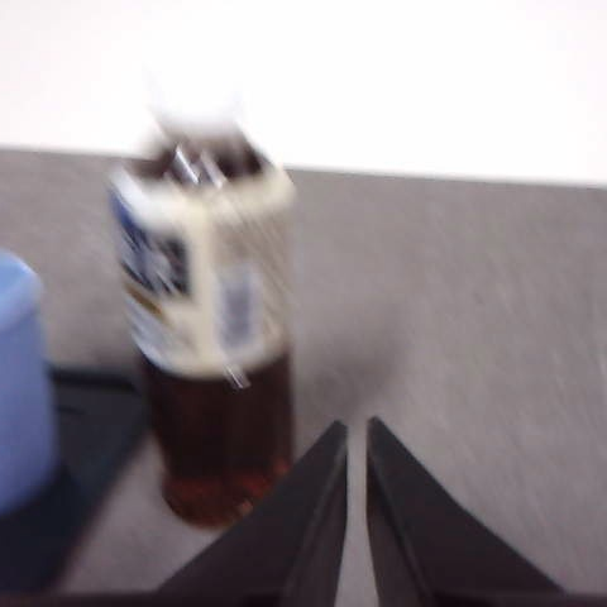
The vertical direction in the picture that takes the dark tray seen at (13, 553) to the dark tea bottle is up.
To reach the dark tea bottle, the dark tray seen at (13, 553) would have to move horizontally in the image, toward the right.
